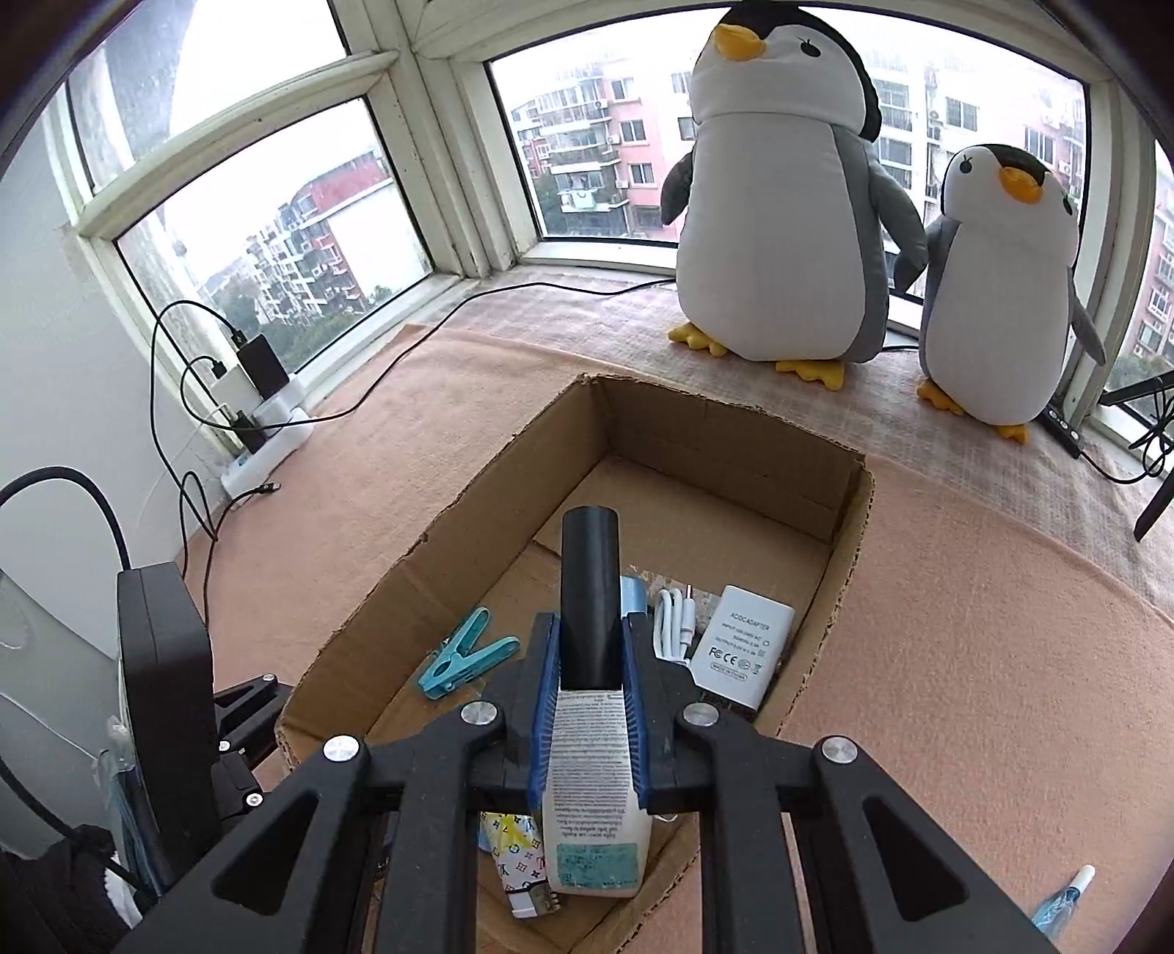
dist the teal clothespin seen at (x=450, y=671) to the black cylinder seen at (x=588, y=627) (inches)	5.0
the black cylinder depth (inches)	4.5
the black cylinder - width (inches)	0.6
